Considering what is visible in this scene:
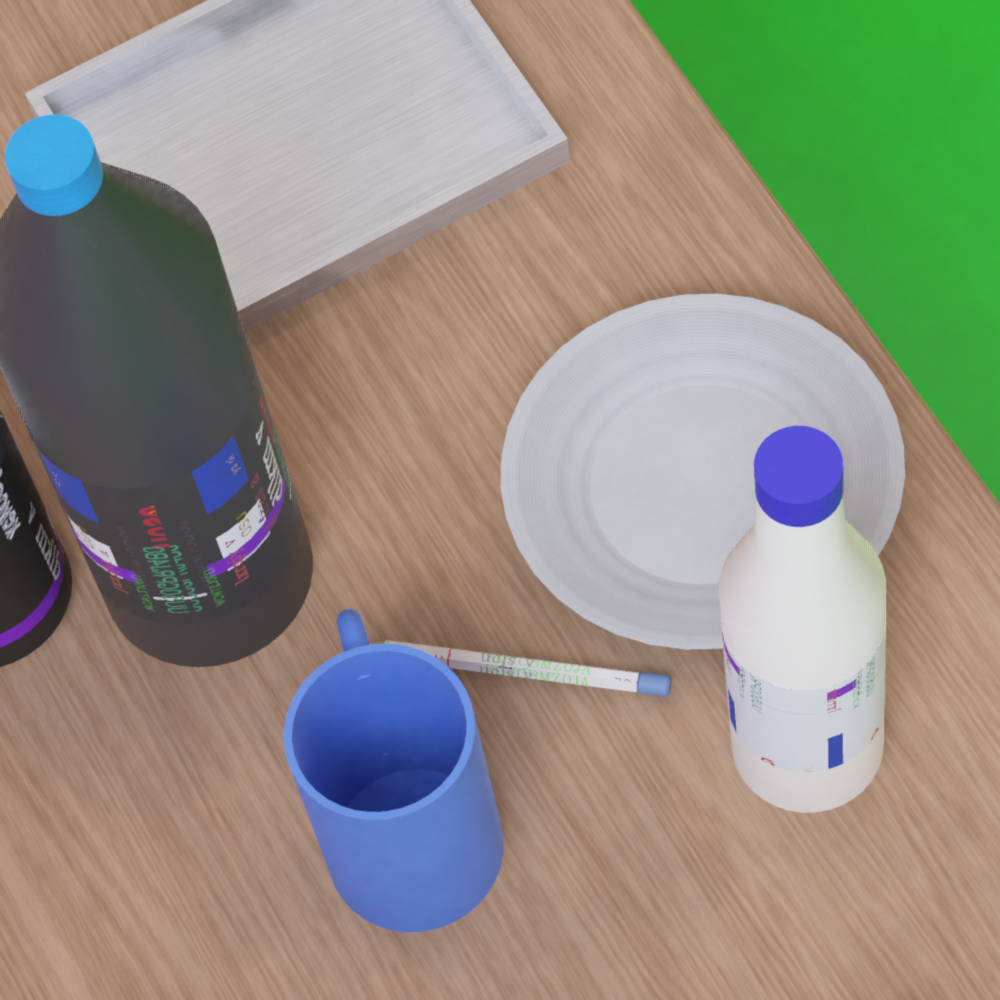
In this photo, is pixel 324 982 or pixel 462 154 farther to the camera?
pixel 462 154

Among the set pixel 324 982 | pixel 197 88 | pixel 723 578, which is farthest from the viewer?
pixel 197 88

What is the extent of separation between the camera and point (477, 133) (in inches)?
58.29

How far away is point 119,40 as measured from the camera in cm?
152.6

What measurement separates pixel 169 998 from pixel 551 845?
0.160 meters

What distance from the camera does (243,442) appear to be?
1256 millimetres

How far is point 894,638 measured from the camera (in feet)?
4.434

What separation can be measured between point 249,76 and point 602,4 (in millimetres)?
161

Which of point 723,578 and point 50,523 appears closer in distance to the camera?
point 723,578

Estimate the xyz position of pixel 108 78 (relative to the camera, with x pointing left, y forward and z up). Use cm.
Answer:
(17.5, 150.8, 18.8)

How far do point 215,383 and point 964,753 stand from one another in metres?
0.338

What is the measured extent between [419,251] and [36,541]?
0.755ft

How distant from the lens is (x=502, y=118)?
1.483m

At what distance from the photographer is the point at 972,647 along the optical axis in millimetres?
1346

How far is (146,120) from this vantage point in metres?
1.500

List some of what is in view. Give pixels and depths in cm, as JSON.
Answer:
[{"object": "pencil", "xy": [547, 670], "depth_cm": 135.0}]

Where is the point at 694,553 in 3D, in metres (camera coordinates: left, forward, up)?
(-0.079, 1.373, -0.022)

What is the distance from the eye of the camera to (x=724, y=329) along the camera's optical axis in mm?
1410
